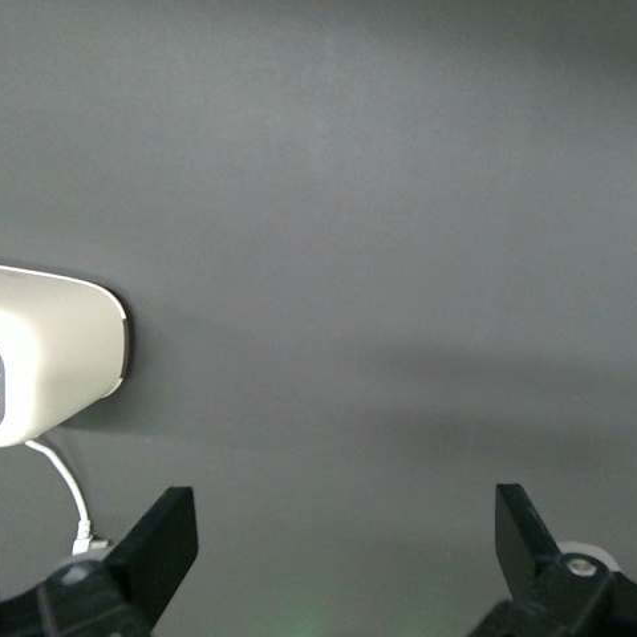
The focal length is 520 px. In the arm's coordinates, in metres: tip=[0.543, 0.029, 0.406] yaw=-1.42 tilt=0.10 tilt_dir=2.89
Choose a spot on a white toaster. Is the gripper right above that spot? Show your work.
White toaster: at (24, 352)
Spot straight below the gripper: (385, 312)
Error right in the picture ≈ -0.295 m
Error up in the picture ≈ -0.004 m
Picture right, in the arm's axes = (cos(yaw), sin(yaw)) = (cos(-1.42), sin(-1.42)) = (0.150, -0.989)
Picture up, in the arm's axes = (-sin(yaw), cos(yaw)) = (0.989, 0.150)
Move = error right · picture right + error up · picture up = -0.295 · (0.150, -0.989) + (-0.004) · (0.989, 0.150) = (-0.048, 0.291) m
New position = tip + move = (0.543, 0.029) + (-0.048, 0.291) = (0.495, 0.320) m
Distance to move = √((-0.048)² + 0.291²) = 0.295 m
Lined up (within 0.02 m)? 0.295 ≥ 0.02, so no
